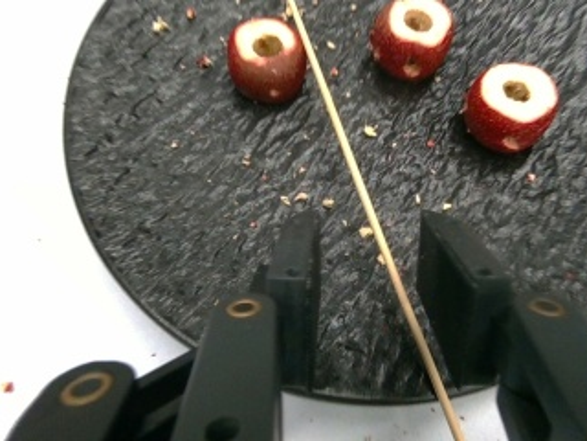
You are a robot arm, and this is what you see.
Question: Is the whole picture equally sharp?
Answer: No, the picture is a little soft, and the parts closest to the camera look blurry.

Question: How far is the skewer at pixel x=356, y=177 from me, looking through this camera? A rough figure will do. Answer in a sentence.
Answer: The skewer at pixel x=356, y=177 has a depth from the camera of 14 cm.

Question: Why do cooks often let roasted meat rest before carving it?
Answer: Resting helps the meat keep more of its juices when it is cut.

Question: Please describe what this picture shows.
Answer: A black gripper is over a round, dark, textured board holding a thin wooden stick, three red pieces with pale, hollowed tops, and scattered crumbs.

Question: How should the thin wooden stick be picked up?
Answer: Gently, gripping it around the middle

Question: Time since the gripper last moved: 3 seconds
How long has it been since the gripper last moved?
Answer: 3 seconds

Question: From this vantage point, how far off is the plate at pixel x=167, y=184? A rough figure will do. Answer in a sentence.
Answer: Relative to the camera, the plate at pixel x=167, y=184 sits at a depth of 14 cm.

Question: Distance of the plate at pixel x=167, y=184 relative to the skewer at pixel x=356, y=177? A rough figure will do. Answer in a sentence.
Answer: The vector from the skewer at pixel x=356, y=177 to the plate at pixel x=167, y=184 has a length of 6 cm.

Question: Depth of the spot at x=232, y=37 from the viewer? A rough figure will do. Answer in a sentence.
Answer: Seen from the camera, the spot at x=232, y=37 lies at a depth of 14 cm.

